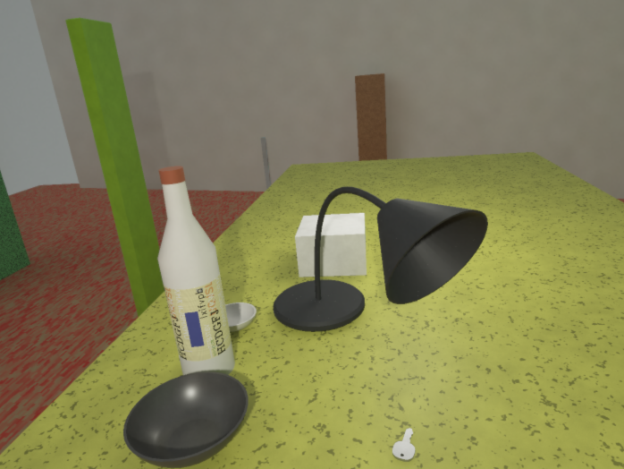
Q1. What's the z-distance of the box at 334,245 from the camera? Roughly is fine. Write numbers in words.
A1. Eight hundred eighty-two millimetres.

Q2. What's the z-distance of the bottle at 192,284 from the camera? Roughly is fine. Write numbers in words.
A2. Five hundred sixty-three millimetres.

Q3. What's the z-distance of the point at 328,370 from the camera? Roughly is fine. Write numbers in words.
A3. Six hundred twenty millimetres.

Q4. What's the z-distance of the key at 404,447 from the camera? Roughly is fine. Write numbers in words.
A4. Four hundred eighty-one millimetres.

